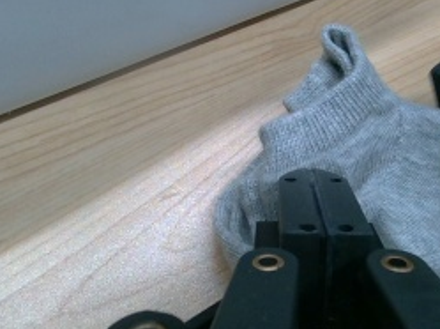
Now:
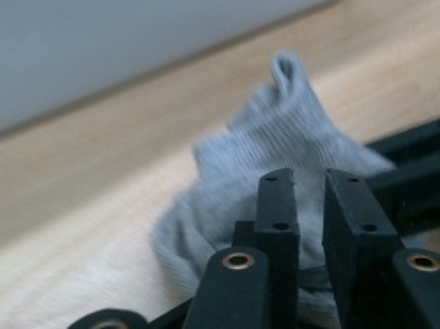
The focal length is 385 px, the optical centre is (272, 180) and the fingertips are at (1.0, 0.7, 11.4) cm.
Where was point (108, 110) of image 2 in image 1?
[148, 78]
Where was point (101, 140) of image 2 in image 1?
[144, 111]
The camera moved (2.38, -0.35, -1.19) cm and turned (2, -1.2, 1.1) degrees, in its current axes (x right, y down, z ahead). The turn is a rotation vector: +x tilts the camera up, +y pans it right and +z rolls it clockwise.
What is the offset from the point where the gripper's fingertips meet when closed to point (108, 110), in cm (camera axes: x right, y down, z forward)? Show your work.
Same point in image 1: (148, 78)
Lens distortion: small
Corrected for the turn = (148, 78) rotated by (-2, 1.2, -1.1) degrees = (156, 95)
Shift in x = 156 - 108 = 48 px
Pixels from centre = 156 - 272 = -116 px
Depth = (focal length * move right - pixels from centre * move ahead) / shift = (385 * 2.38 - (-116) * (-1.19)) / 48 = (916.3 - 138.04) / 48 = 778.26 / 48 = 16.2 cm
Right of the camera = (x - centre x) * depth / focal length = (108 - 272) * 16.2 / 385 = -6.9 cm
Down from the camera = (y - centre y) * depth / focal length = (110 - 180) * 16.2 / 385 = -2.9 cm
Offset = (right, down, depth) - fingertips = (-6.9, -2.9, 16.2) - (1.0, 0.7, 11.4) = (-7.9, -3.6, 4.8) cm
Between the fingers? no
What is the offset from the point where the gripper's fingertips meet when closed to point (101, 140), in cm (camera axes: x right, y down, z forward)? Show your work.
Same point in image 1: (144, 111)
Lens distortion: small
Corrected for the turn = (144, 111) rotated by (-2, 1.2, -1.1) degrees = (152, 128)
Shift in x = 152 - 101 = 51 px
Pixels from centre = 152 - 272 = -120 px
Depth = (focal length * move right - pixels from centre * move ahead) / shift = (385 * 2.38 - (-120) * (-1.19)) / 51 = (916.3 - 142.8) / 51 = 773.5 / 51 = 15.2 cm
Right of the camera = (x - centre x) * depth / focal length = (101 - 272) * 15.2 / 385 = -6.8 cm
Down from the camera = (y - centre y) * depth / focal length = (140 - 180) * 15.2 / 385 = -1.6 cm
Offset = (right, down, depth) - fingertips = (-6.8, -1.6, 15.2) - (1.0, 0.7, 11.4) = (-7.8, -2.3, 3.8) cm
Between the fingers? no
